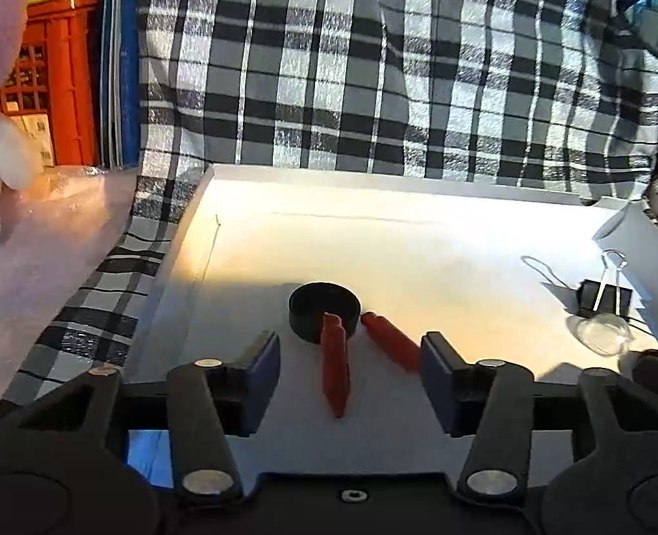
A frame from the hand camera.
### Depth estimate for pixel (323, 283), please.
246 millimeters

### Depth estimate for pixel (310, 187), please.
294 millimeters

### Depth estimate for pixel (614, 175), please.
341 millimeters

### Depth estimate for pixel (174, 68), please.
271 millimeters

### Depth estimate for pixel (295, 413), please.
193 millimeters

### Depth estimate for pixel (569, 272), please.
287 millimeters

